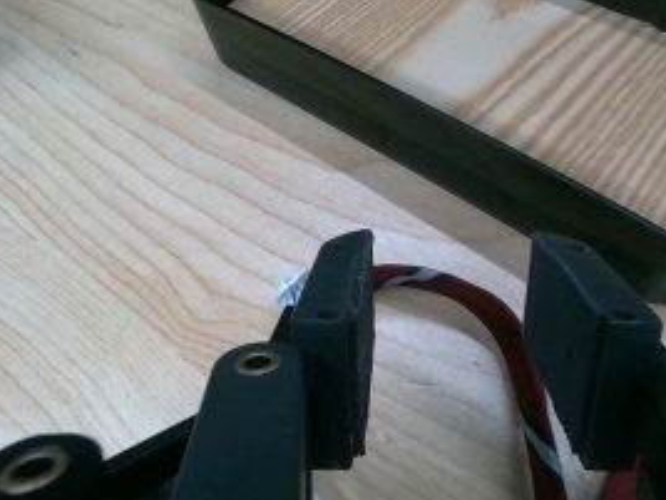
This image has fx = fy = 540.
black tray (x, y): column 438, row 148
